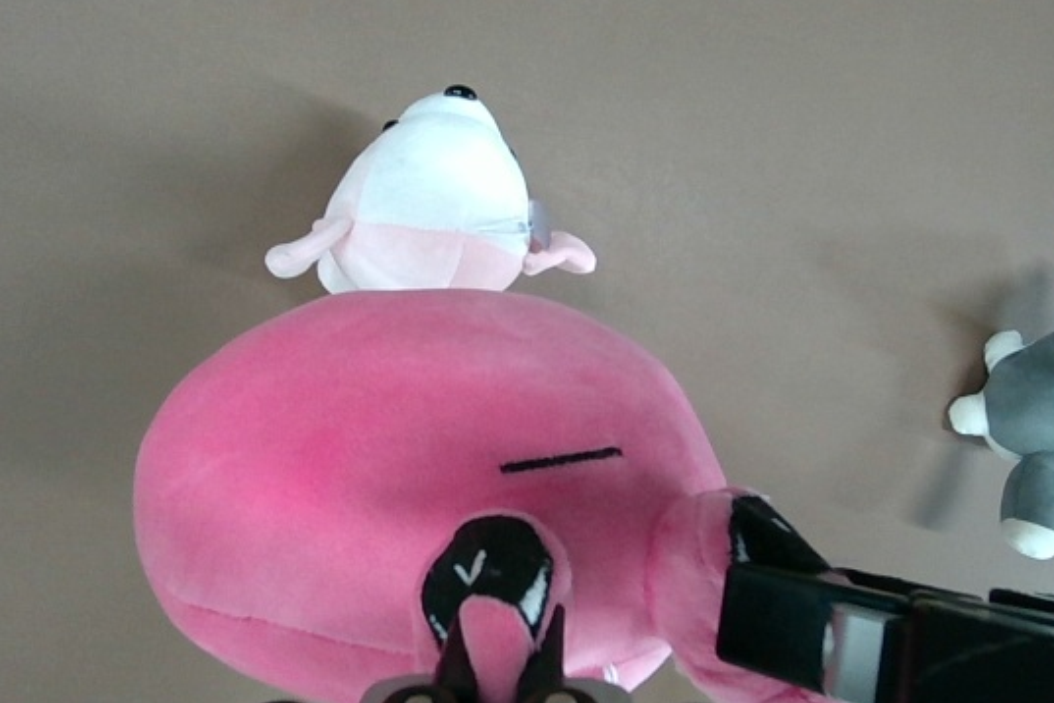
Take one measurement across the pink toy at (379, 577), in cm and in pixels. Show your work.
Physical span ≈ 13.8 cm
Endpoints: (198, 641), (714, 460)
Span in pixels = √((714 - 198)² + (641 - 460)²) = 547 px
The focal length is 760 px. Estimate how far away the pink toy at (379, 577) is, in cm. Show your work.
Distance = focal length × physical span / span in pixels = 760 × 13.8 / 547 = 19.2 cm
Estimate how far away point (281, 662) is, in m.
0.182
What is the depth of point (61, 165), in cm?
43.3
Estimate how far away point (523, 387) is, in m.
0.195
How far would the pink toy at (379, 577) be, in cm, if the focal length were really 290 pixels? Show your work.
Distance = focal length × physical span / span in pixels = 290 × 13.8 / 547 = 7.3 cm
